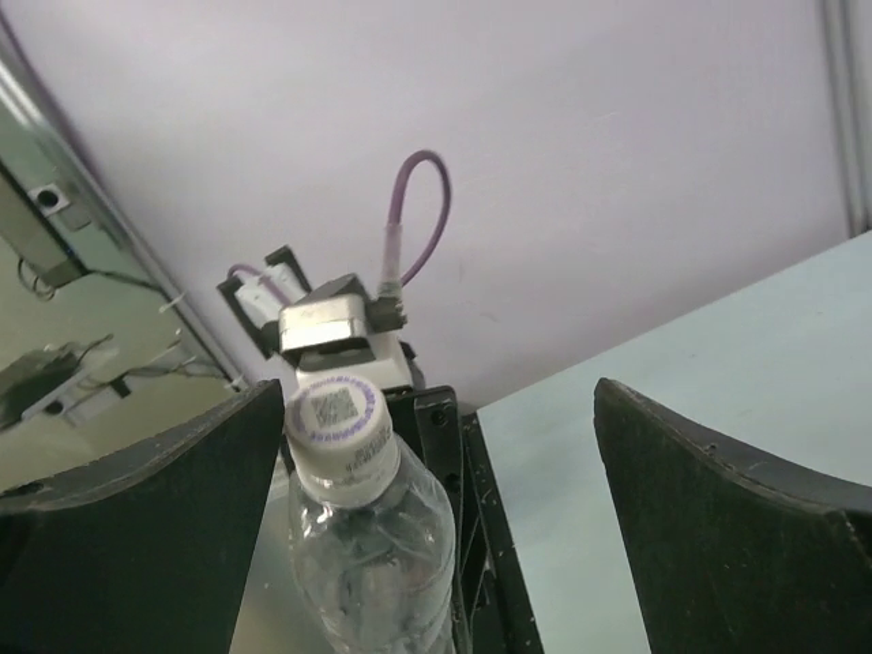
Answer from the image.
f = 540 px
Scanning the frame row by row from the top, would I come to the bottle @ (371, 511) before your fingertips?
no
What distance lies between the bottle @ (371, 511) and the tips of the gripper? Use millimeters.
46mm
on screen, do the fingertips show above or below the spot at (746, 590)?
above
